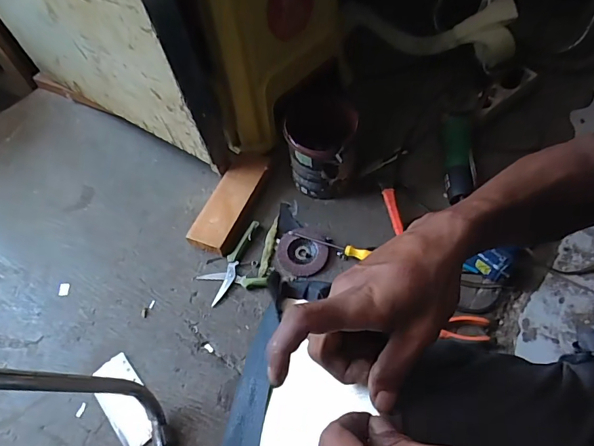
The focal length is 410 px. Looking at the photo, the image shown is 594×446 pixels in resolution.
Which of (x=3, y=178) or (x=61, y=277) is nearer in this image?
(x=61, y=277)

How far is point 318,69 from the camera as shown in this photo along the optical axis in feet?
3.032

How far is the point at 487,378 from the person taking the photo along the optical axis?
338 millimetres

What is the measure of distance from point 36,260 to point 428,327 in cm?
82.5

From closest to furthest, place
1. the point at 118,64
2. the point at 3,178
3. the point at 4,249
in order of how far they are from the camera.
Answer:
the point at 118,64, the point at 4,249, the point at 3,178

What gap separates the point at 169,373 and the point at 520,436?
21.75 inches

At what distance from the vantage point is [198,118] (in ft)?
2.536

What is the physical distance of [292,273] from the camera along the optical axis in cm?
77.0

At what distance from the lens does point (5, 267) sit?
82.6 cm

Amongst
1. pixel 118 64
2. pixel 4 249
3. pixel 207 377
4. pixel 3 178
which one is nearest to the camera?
pixel 207 377

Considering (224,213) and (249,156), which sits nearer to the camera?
(224,213)

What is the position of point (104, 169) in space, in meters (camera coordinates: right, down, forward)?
(-0.422, -0.115, 0.926)

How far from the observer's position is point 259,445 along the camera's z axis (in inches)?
12.79

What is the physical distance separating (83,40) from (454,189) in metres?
0.743

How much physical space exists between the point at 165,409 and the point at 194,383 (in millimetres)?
56

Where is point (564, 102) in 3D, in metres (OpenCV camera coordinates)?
(0.619, -0.277, 0.958)

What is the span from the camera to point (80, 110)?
1035mm

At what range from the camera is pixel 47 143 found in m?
0.974

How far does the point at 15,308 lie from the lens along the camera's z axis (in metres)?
0.775

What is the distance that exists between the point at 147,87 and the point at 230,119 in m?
0.165

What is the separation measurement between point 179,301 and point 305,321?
556mm

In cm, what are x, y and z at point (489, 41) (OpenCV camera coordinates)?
(41.2, -38.6, 89.9)

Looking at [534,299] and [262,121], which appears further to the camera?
[262,121]
